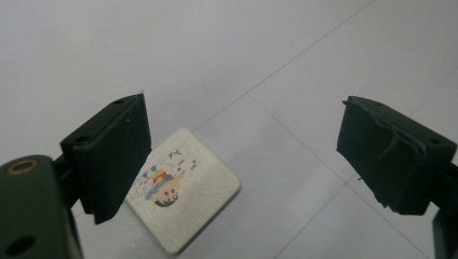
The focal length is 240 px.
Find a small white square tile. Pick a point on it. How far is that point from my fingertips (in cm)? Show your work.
Where the fingertips would meet: pixel (239, 119), depth ~ 10.8 cm
Small white square tile: pixel (184, 195), depth ~ 14.0 cm
Ahead = object depth - fingertip depth = 14.0 - 10.8 = 3.2 cm
Right of the fingertips ~ -3.2 cm
Down from the fingertips ~ 4.4 cm
Total distance = sqrt(ahead**2 + right**2 + down**2) = sqrt(3.2**2 + (-3.2)**2 + 4.4**2) = 6.3 cm
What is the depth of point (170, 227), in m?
0.133
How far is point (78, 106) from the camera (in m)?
0.177
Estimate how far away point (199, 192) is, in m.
0.141
